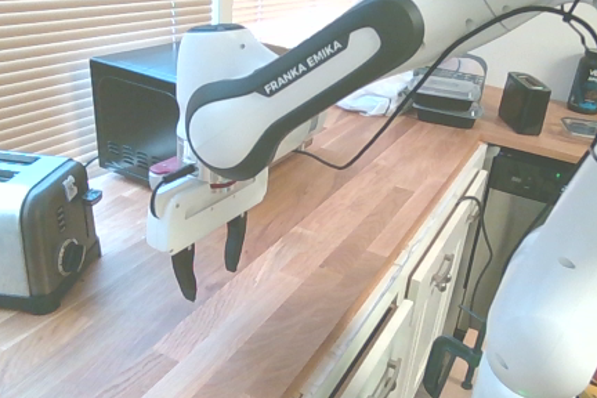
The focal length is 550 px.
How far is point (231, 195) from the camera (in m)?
0.71
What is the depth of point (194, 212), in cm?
65.7
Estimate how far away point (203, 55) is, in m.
0.59
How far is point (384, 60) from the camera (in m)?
0.46
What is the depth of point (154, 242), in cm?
63.5
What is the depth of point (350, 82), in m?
0.47
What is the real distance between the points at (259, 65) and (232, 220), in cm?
24.9
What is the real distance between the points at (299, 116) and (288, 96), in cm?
2.1
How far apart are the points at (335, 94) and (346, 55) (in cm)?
3.5
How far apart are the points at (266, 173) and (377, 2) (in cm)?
36.6
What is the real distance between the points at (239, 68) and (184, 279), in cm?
28.6
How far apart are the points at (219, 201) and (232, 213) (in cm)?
4.1
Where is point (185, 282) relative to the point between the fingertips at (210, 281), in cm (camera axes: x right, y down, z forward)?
-1.9, -0.8, -5.6
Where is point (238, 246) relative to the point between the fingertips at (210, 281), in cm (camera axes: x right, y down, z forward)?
3.6, -4.7, 1.6
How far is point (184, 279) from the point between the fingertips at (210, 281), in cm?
6.2
